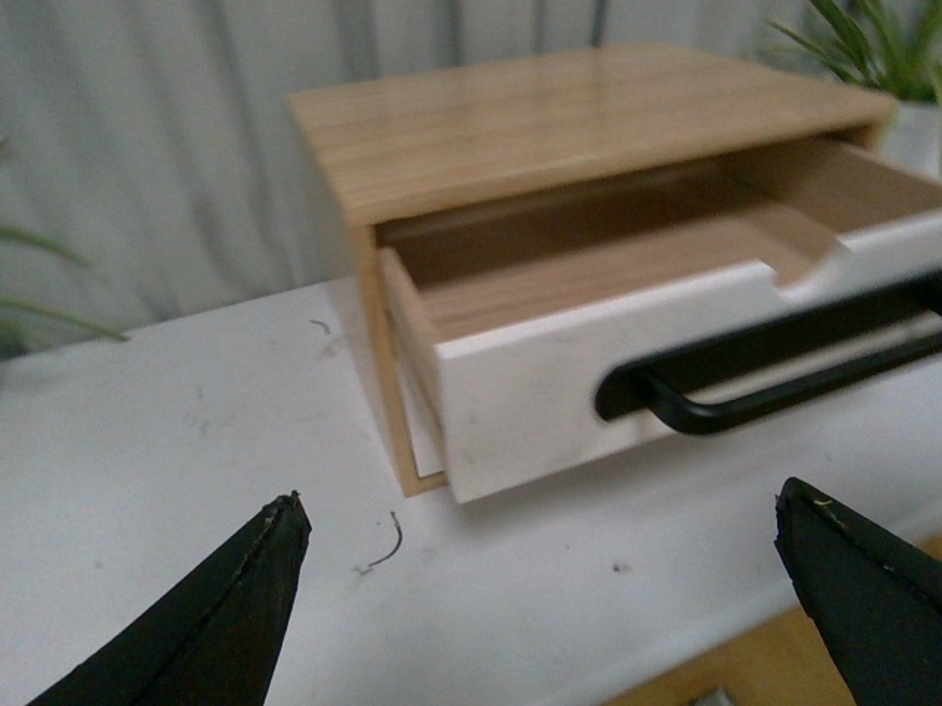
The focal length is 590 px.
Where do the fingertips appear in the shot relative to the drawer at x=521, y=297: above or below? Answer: The fingertips appear below the drawer at x=521, y=297 in the shot.
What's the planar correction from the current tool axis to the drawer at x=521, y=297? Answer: Shift 2.2 centimeters right and 7.3 centimeters down.
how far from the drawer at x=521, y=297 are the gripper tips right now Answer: 25.7 centimeters away.
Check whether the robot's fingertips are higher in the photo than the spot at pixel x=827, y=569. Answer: Yes.
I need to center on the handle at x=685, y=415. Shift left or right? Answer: The answer is right.
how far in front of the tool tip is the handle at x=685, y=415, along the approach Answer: 10.1 centimeters from the fingertips.
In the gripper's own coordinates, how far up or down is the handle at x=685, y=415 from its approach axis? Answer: Go 5.7 centimeters down.
